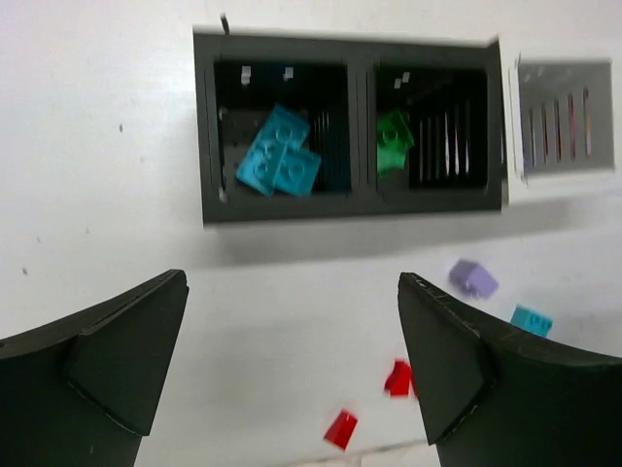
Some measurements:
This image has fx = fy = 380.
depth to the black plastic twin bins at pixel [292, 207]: 219 millimeters
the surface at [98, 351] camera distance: 89 millimeters
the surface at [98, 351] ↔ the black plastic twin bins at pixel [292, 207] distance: 143 millimeters
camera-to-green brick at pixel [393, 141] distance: 317 millimeters
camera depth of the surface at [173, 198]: 329 millimeters
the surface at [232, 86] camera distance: 251 millimeters
